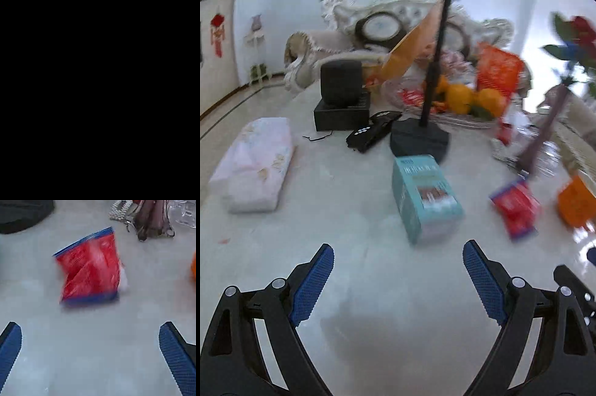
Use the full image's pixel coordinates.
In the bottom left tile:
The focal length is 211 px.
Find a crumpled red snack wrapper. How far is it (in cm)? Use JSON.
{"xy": [93, 267], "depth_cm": 20.6}
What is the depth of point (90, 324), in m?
0.193
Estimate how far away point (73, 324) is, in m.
0.193
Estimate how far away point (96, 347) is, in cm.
17.5
